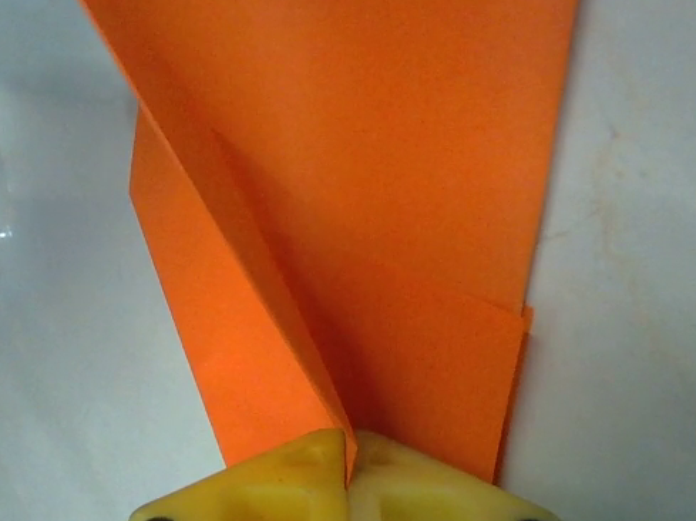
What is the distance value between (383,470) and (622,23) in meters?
0.064

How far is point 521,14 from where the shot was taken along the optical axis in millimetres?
73

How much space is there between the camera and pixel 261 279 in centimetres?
10.6

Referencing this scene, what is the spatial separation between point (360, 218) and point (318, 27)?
3.3cm

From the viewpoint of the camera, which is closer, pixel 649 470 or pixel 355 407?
pixel 649 470

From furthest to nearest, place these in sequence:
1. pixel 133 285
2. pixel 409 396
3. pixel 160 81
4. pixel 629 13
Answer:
pixel 133 285
pixel 160 81
pixel 409 396
pixel 629 13

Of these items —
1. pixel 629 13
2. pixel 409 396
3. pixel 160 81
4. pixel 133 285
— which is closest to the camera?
pixel 629 13

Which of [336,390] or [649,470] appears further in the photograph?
[336,390]

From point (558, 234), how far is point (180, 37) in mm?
88

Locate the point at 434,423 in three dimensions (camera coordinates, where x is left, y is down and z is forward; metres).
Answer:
(-0.013, 0.025, 0.085)

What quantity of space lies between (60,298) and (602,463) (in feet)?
0.514

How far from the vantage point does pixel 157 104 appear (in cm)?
11.9

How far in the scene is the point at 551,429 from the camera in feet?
0.247

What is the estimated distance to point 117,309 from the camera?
0.484 ft

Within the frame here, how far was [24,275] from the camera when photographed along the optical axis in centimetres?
18.7

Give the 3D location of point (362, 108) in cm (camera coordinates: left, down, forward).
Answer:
(-0.2, -2.4, 8.9)

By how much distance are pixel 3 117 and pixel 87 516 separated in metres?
0.135

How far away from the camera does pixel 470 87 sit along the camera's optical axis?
7.8 cm

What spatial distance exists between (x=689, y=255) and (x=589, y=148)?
0.017m

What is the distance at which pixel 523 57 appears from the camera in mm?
74

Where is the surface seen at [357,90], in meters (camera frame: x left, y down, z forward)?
(-0.002, -0.027, 0.090)

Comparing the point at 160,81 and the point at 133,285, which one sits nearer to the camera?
the point at 160,81

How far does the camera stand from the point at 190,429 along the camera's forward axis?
0.426ft
